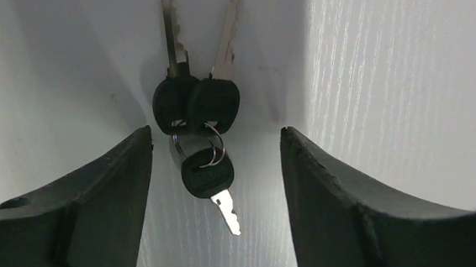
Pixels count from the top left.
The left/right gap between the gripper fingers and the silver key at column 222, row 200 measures 3 millimetres to the right.
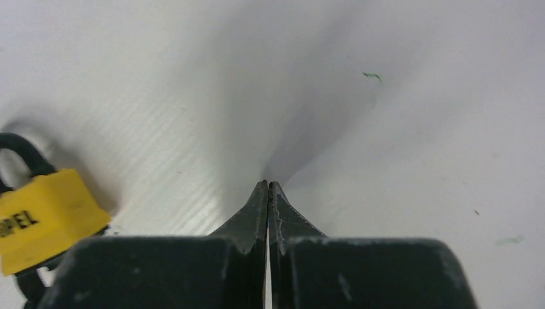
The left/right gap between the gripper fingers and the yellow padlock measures 95 millimetres to the left.
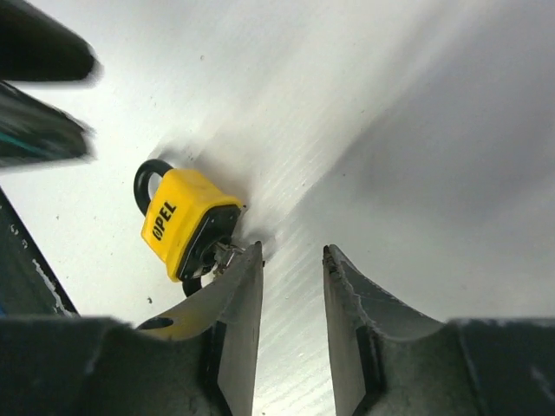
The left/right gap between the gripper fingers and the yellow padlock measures 46 millimetres to the left.
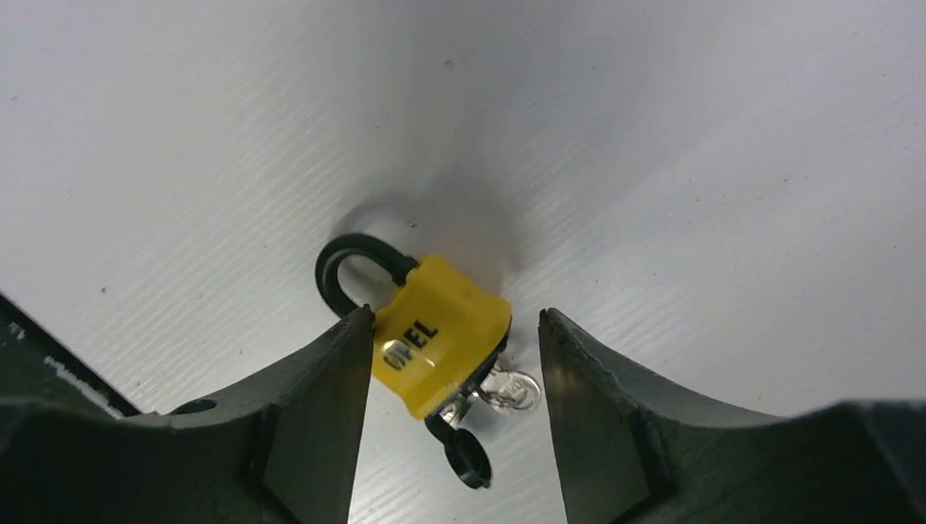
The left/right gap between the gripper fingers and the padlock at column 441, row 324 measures 4 millimetres to the left.
